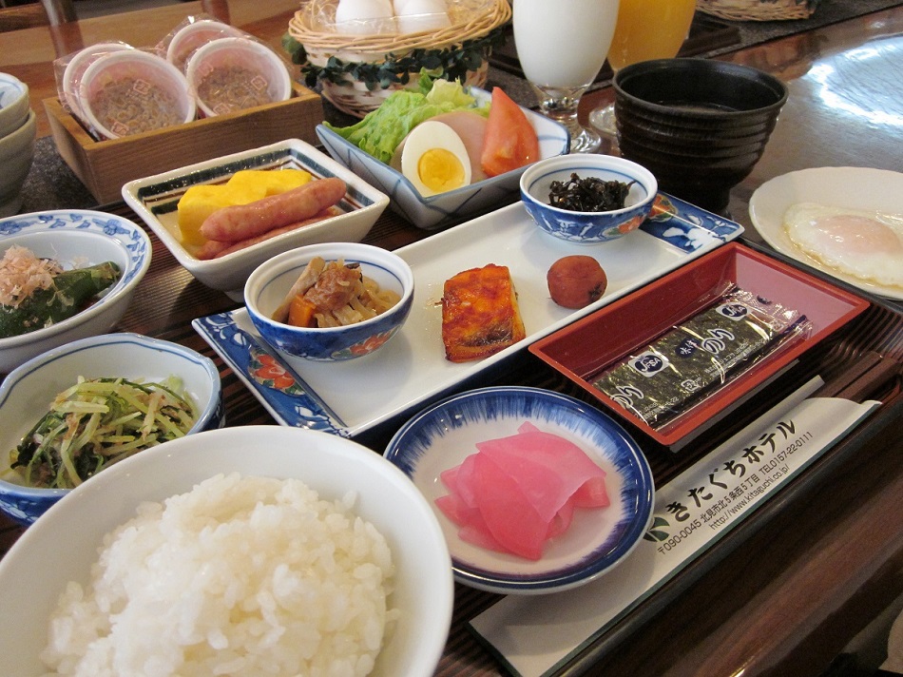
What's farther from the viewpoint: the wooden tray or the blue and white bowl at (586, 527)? The wooden tray
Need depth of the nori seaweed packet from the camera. Approx. 399 millimeters
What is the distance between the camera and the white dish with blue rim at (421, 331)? Approx. 412 millimeters
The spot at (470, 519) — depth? Approx. 316 millimeters
